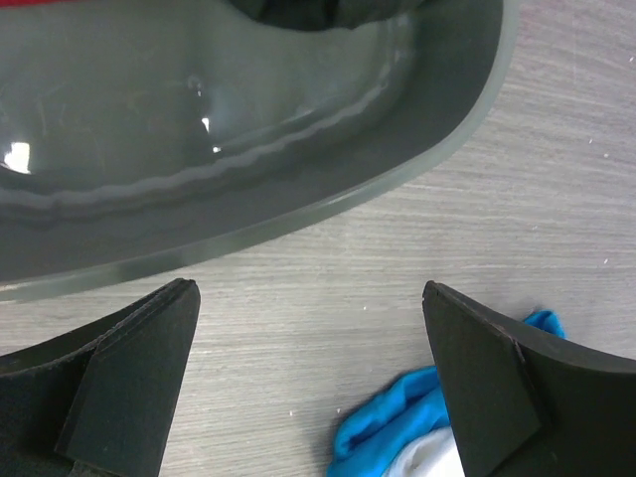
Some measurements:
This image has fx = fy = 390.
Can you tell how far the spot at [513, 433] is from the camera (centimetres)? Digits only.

8.3

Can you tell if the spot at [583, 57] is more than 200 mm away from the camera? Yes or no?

yes

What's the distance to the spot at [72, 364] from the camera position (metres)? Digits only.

0.072

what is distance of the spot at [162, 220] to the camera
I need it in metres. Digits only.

0.173

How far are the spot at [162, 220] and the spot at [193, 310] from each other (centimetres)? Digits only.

5.2

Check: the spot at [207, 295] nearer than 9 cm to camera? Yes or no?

no

